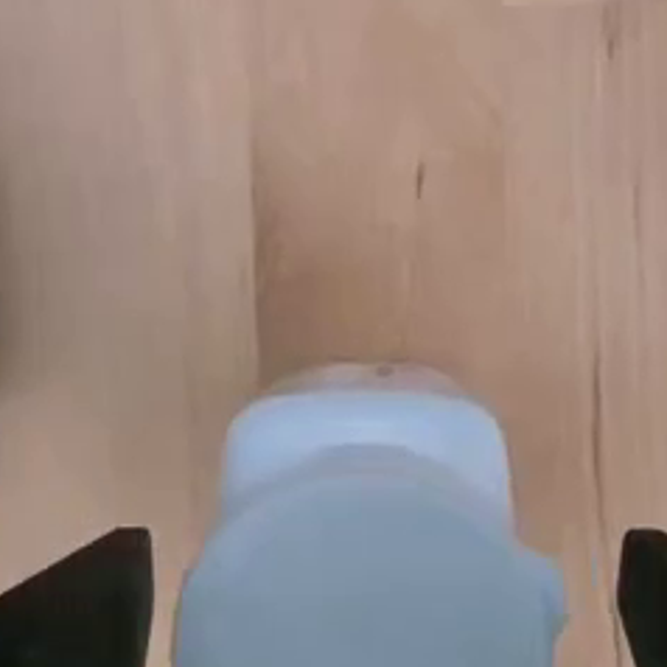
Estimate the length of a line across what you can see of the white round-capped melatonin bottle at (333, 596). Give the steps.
True span ≈ 3.7 cm
Endpoints: (188, 570), (557, 636)
Span in the image = sqrt((557 - 188)^2 + (636 - 570)^2) = 375 px
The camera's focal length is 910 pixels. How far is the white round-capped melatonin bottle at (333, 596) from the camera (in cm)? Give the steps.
Distance from the camera = focal length * true span / span in the image = 910 * 3.7 / 375 = 9.0 cm
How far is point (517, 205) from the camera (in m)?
0.166
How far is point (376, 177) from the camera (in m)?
0.168
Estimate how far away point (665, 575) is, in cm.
9.4
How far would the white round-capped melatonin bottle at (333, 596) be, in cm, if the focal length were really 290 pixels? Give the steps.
Distance from the camera = focal length * true span / span in the image = 290 * 3.7 / 375 = 2.9 cm
